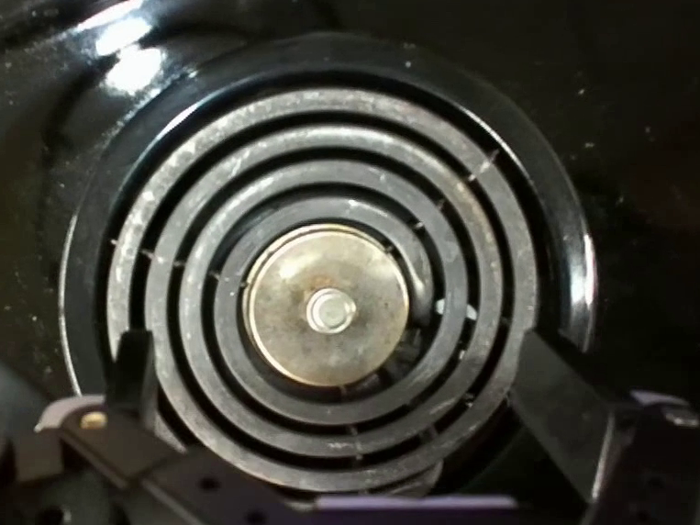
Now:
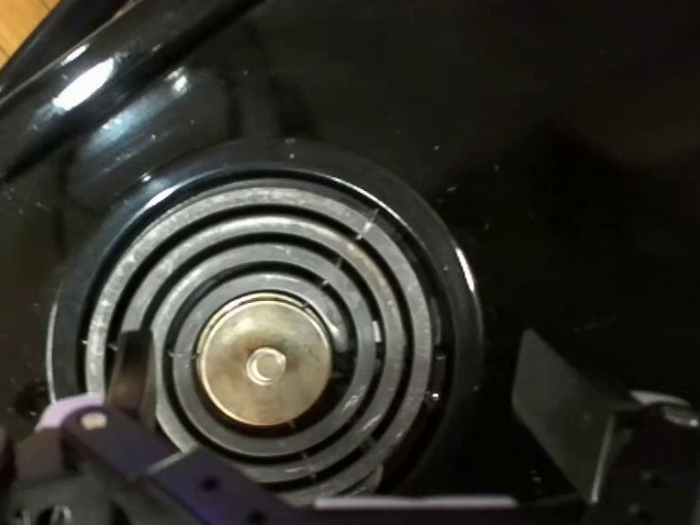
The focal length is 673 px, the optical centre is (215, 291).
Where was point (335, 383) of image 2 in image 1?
[407, 349]
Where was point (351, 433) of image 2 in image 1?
[415, 414]
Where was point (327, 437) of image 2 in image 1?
[385, 413]
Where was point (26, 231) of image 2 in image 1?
[67, 93]
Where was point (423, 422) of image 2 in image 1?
[498, 418]
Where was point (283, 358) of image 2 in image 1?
[351, 306]
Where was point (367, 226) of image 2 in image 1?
[484, 166]
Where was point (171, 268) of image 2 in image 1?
[237, 169]
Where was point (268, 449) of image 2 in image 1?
[311, 414]
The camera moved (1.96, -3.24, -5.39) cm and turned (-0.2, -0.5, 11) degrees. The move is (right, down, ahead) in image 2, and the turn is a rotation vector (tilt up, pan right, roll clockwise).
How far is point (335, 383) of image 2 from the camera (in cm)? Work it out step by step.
Same point in image 1: (407, 349)
Lens distortion: small
Without the rotation = (407, 349) rotated by (0.2, 0.5, -11) degrees = (421, 308)
Shift in x = 421 - 335 = 86 px
Pixels from centre = 421 - 215 = 206 px
Depth = (focal length × move right - pixels from centre × move ahead) / shift = (673 × 1.96 - 206 × (-5.39)) / 86 = (1319.08 - (-1110.34)) / 86 = 2429.42 / 86 = 28.2 cm
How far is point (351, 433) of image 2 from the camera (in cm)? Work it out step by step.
Same point in image 1: (415, 414)
Lens distortion: small
Without the rotation = (415, 414) rotated by (0.2, 0.5, -11) degrees = (441, 371)
Shift in x = 441 - 351 = 90 px
Pixels from centre = 441 - 215 = 226 px
Depth = (focal length × move right - pixels from centre × move ahead) / shift = (673 × 1.96 - 226 × (-5.39)) / 90 = (1319.08 - (-1218.14)) / 90 = 2537.22 / 90 = 28.2 cm
